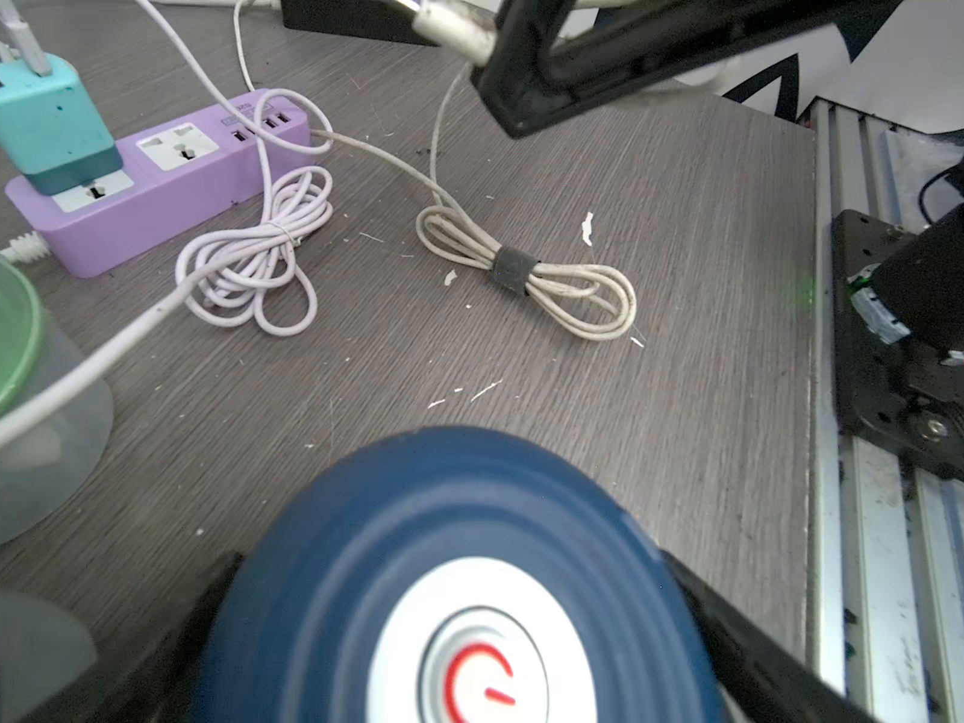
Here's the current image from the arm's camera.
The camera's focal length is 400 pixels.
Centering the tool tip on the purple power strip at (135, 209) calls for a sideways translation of 16.0 cm to the left.
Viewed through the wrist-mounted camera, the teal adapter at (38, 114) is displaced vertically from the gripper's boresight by 9.4 cm up.
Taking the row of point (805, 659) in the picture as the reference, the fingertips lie above it.
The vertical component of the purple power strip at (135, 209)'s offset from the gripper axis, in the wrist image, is 5.3 cm up.
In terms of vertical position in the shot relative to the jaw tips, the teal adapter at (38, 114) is further up.
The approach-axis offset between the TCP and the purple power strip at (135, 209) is 15.9 cm.
